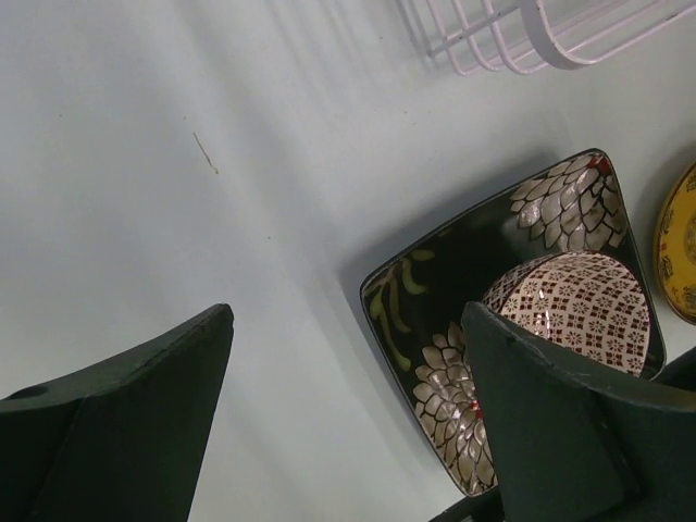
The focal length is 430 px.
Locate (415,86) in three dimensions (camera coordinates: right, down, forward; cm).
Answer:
(3.9, -10.9, 26.0)

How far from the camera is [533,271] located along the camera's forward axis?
0.230 m

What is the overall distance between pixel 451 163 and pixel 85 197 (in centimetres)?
21.6

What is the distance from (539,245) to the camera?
11.70 inches

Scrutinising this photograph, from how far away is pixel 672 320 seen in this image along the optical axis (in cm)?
35.4

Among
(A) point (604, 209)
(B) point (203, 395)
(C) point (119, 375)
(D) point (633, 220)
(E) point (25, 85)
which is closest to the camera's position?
(C) point (119, 375)

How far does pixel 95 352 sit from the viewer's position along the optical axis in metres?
0.242

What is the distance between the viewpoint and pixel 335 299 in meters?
0.274

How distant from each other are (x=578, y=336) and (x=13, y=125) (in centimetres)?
35.6

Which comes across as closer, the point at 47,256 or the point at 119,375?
the point at 119,375

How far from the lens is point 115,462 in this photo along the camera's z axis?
79 mm

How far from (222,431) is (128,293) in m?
0.106

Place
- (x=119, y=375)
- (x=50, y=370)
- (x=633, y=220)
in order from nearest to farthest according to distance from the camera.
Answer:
(x=119, y=375) < (x=50, y=370) < (x=633, y=220)

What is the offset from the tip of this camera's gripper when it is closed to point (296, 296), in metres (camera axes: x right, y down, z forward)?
(-0.033, 0.002, 0.117)

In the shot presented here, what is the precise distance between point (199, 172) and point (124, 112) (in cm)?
4.7

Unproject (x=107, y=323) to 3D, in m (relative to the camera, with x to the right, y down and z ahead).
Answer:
(-0.140, 0.034, 0.240)

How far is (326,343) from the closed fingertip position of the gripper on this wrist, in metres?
0.135

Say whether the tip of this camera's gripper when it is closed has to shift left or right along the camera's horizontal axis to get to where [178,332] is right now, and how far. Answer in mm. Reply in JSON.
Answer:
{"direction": "left", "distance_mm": 46}

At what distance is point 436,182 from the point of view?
27.6 centimetres

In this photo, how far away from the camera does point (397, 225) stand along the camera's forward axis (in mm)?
275

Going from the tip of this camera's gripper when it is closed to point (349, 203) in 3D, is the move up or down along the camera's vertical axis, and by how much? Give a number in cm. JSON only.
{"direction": "up", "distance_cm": 5.5}

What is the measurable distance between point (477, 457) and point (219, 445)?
0.182 m

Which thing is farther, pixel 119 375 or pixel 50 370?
pixel 50 370

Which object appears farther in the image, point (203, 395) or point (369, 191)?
point (369, 191)

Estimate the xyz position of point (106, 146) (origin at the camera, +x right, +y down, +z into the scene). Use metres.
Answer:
(-0.130, -0.062, 0.222)

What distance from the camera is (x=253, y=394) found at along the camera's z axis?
27.2 centimetres

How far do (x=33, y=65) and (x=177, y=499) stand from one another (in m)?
0.218
